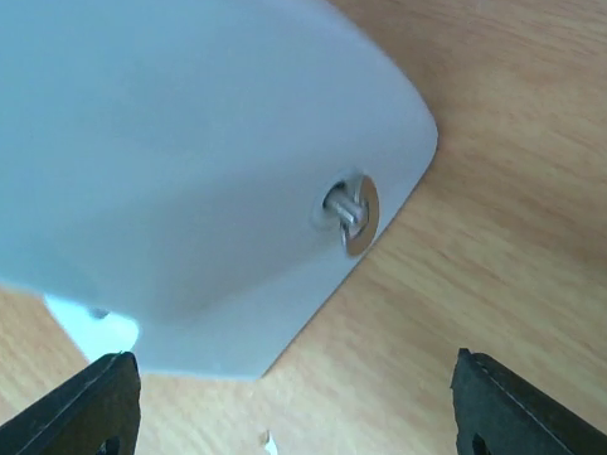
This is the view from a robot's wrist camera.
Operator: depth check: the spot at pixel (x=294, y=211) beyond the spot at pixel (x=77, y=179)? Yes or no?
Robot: Yes.
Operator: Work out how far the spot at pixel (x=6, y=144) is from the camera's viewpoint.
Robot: 6.2 cm.
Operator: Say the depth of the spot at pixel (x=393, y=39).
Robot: 16.4 cm.
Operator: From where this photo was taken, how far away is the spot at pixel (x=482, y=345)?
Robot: 13.9 cm.
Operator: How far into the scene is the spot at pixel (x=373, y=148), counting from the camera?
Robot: 11.5 cm.
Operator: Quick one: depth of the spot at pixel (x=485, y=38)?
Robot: 15.1 cm.
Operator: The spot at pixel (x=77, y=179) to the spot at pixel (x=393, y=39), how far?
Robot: 12.6 cm.
